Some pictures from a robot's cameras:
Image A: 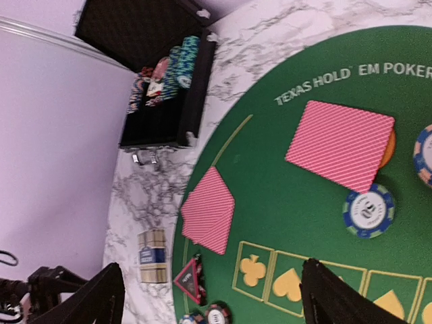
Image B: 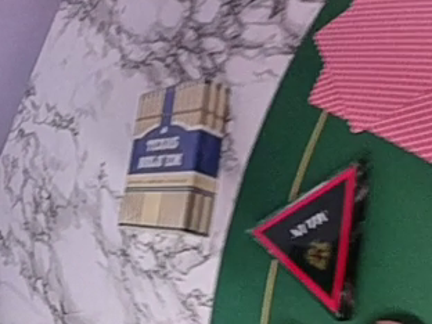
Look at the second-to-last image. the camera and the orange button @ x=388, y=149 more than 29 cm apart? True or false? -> false
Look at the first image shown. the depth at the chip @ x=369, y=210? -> approx. 14.0 cm
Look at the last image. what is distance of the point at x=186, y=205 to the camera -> approx. 25.9 cm
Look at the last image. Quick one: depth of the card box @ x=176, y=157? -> approx. 27.6 cm
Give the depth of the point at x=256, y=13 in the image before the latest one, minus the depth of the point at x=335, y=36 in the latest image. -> 6.7 cm
